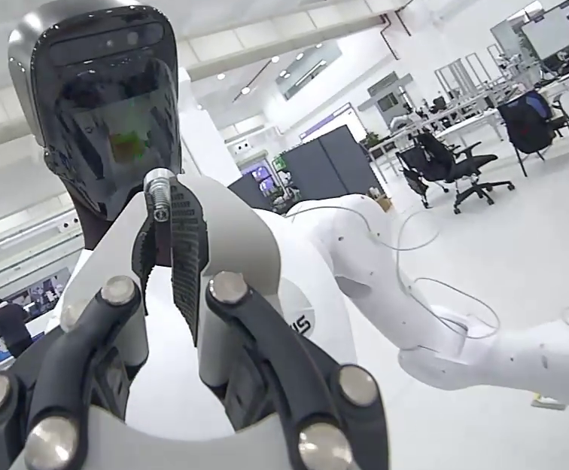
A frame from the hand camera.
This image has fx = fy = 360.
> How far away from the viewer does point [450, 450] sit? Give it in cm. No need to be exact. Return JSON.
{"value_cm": 161}
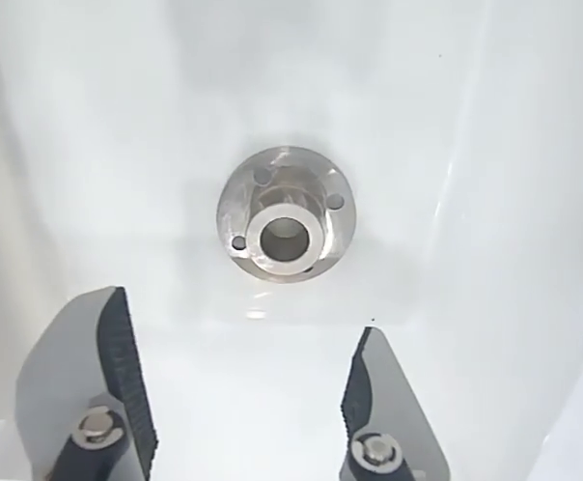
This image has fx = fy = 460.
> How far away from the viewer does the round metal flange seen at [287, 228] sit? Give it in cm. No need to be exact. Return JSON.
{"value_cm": 18}
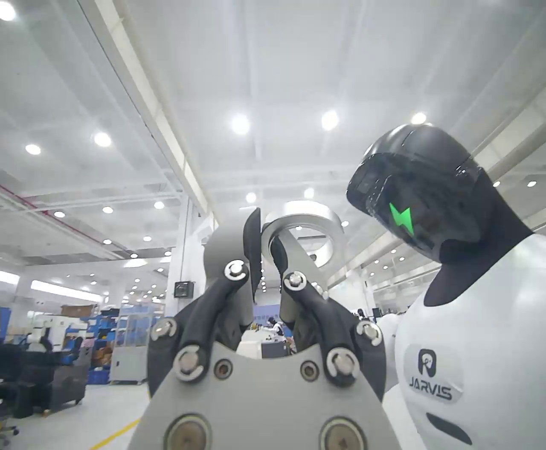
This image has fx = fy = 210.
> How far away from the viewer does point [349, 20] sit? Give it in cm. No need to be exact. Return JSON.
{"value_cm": 318}
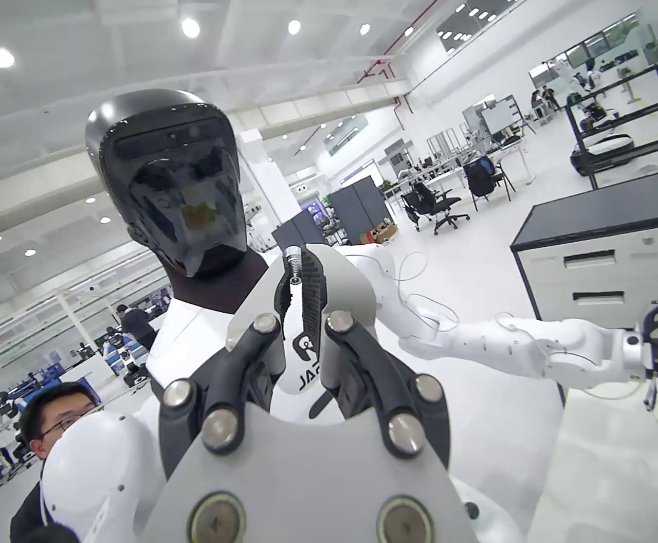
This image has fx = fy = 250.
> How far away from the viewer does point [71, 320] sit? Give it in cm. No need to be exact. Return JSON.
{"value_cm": 518}
